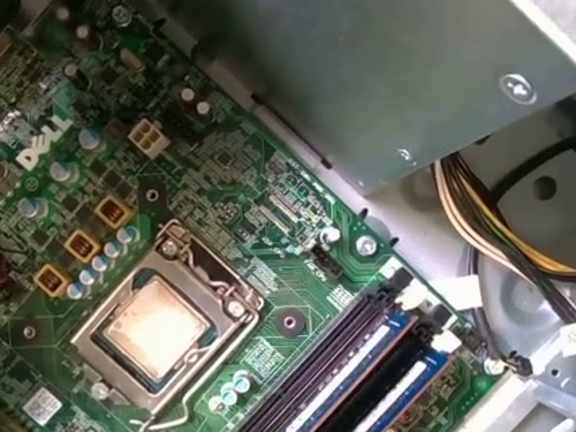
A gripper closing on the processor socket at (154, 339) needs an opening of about 68 millimetres.
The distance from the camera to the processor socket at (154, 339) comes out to 212 millimetres.
